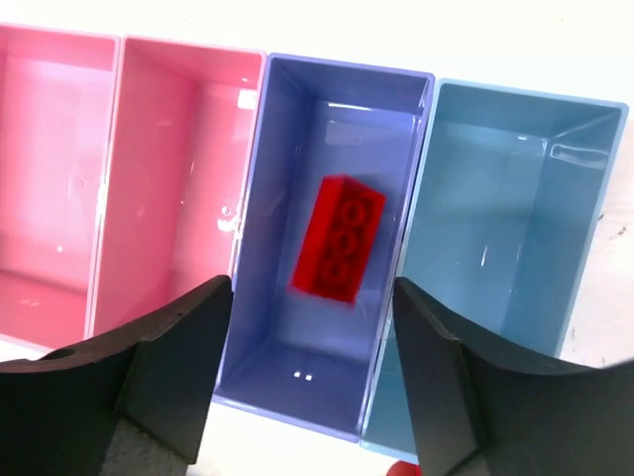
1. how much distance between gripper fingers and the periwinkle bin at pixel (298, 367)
roughly 10.0 centimetres
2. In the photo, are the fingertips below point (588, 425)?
no
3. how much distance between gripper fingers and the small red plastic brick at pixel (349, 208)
roughly 6.8 centimetres
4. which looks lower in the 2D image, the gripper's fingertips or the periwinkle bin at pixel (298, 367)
the periwinkle bin at pixel (298, 367)
